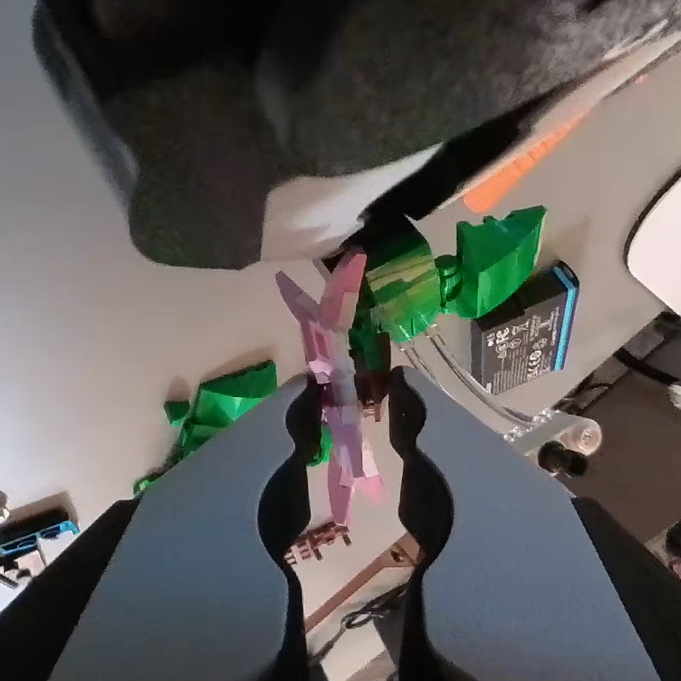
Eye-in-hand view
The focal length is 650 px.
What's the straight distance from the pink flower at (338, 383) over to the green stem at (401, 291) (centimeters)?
It's about 2.7 cm.
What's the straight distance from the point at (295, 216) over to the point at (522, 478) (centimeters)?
It's about 5.1 cm.
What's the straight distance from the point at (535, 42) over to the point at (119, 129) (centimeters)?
It's about 2.8 cm.
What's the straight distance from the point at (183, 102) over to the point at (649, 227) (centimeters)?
It's about 24.8 cm.
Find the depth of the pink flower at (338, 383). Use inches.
Roughly 5.4 in.
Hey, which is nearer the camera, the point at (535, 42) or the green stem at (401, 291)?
I'd say the point at (535, 42).
